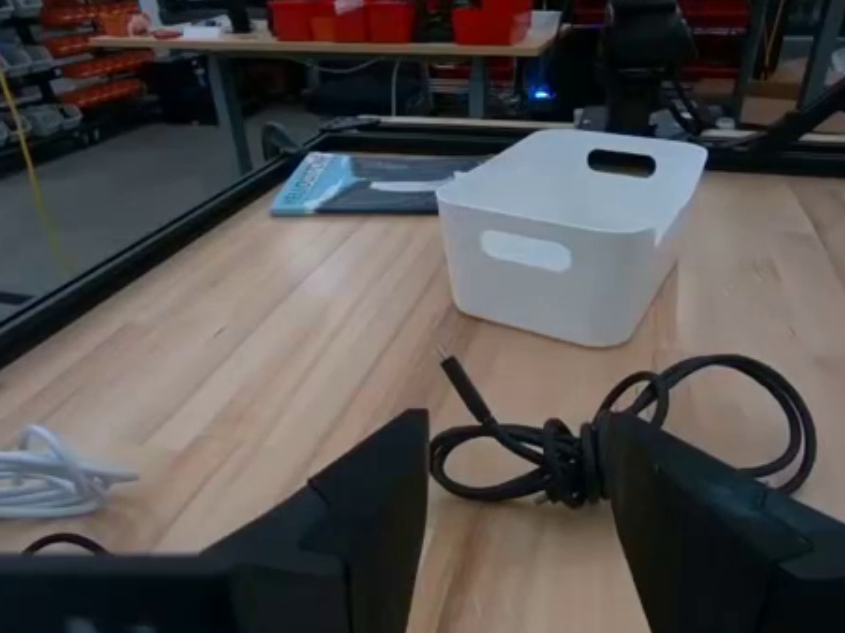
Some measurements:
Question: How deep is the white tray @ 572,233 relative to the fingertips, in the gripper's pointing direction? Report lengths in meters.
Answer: ~0.257 metres

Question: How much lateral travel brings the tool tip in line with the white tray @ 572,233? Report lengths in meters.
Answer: 0.047 metres to the right

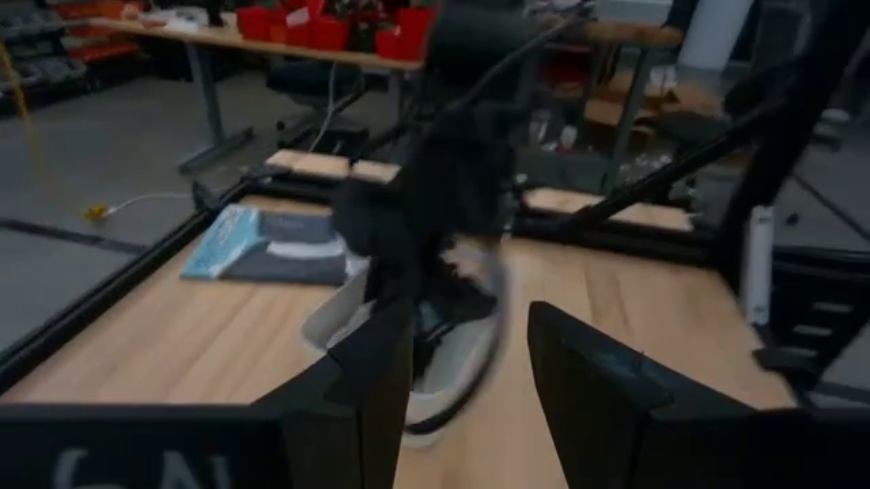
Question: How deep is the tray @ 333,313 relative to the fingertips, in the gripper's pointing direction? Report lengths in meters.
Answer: ~0.256 metres

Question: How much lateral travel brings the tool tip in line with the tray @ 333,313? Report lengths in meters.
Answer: 0.105 metres to the left

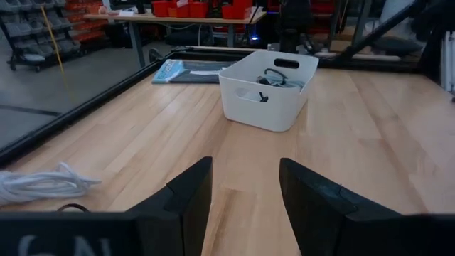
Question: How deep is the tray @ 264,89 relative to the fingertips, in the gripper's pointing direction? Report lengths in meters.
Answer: ~0.259 metres

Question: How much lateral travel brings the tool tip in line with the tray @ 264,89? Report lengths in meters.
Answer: 0.044 metres to the right

